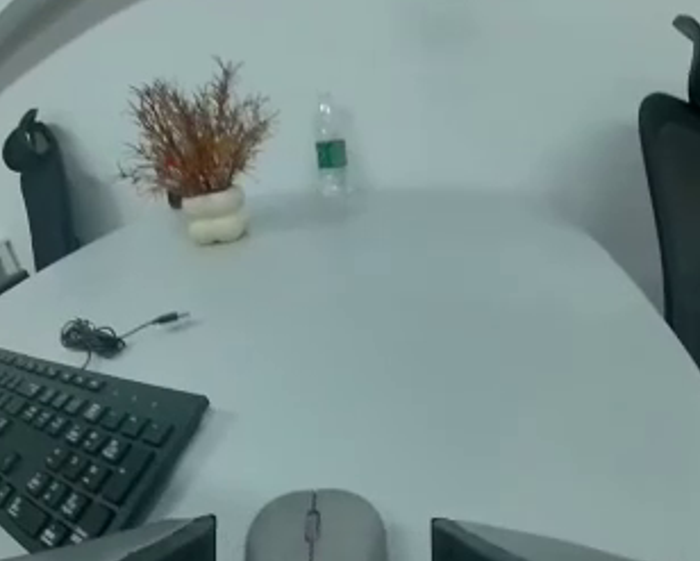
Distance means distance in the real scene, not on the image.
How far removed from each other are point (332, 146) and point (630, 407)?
0.70 m

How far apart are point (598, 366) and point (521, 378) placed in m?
0.07

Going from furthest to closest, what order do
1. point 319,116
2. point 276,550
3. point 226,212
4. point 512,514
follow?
1. point 319,116
2. point 226,212
3. point 512,514
4. point 276,550

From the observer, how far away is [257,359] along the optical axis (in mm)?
251

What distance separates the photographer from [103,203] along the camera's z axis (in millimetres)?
1017

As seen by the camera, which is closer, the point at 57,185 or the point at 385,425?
the point at 385,425

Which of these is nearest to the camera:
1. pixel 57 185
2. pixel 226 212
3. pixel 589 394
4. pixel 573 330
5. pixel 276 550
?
pixel 276 550

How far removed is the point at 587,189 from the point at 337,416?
30.58 inches

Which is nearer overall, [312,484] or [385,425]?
[312,484]

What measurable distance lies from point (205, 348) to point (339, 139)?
62.4 cm

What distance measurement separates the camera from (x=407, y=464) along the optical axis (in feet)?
0.53

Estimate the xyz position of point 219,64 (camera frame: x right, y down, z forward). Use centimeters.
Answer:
(-29.8, -53.5, 76.6)

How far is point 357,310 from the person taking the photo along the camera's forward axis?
0.31 m

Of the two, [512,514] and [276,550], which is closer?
[276,550]

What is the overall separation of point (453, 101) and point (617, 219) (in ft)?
1.43

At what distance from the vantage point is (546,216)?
582mm

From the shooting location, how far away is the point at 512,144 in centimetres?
70.2

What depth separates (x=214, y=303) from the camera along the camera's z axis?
0.34 meters

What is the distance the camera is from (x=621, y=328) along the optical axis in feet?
0.88

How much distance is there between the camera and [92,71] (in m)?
0.83

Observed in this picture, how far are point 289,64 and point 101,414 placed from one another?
803mm

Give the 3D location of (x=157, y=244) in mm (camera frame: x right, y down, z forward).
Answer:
(-350, -79, 589)

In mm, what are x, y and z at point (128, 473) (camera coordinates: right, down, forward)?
(-117, 97, 139)
